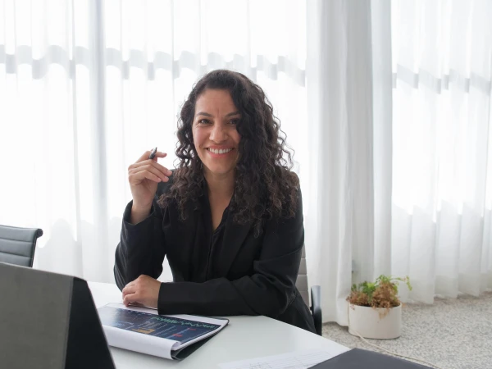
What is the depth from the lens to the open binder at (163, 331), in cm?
106.2
